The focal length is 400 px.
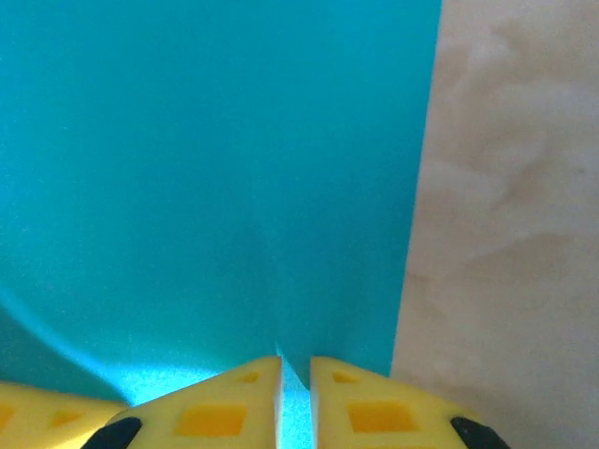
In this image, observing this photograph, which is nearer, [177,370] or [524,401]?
[524,401]

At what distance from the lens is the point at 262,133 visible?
0.273 feet

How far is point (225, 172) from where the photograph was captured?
0.089 m

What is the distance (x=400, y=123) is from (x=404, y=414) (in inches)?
2.03

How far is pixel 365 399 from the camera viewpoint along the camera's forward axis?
0.232 feet

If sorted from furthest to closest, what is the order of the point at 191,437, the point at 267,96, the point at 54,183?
the point at 54,183, the point at 267,96, the point at 191,437

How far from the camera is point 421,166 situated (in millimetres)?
73

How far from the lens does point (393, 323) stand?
0.083 m

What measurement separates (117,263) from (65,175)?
1.03 inches

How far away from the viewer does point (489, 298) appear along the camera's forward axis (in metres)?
0.072

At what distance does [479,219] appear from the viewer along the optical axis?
7.0cm

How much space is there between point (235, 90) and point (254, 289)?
0.147 ft

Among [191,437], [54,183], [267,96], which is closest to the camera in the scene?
[191,437]

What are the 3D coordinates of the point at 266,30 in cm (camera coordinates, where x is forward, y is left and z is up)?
(7.7, 0.6, 3.8)

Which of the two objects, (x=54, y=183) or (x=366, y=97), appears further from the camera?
(x=54, y=183)

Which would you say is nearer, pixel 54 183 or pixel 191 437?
pixel 191 437

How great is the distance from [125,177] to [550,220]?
0.090 metres

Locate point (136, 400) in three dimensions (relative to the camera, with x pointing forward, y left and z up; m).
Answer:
(0.116, 0.048, -0.052)

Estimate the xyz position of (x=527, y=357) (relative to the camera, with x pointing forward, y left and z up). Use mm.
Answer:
(71, -40, -24)

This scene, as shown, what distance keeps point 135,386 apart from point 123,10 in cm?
9.8

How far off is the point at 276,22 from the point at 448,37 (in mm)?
32

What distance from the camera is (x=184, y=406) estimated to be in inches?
2.68

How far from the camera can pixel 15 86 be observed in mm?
98
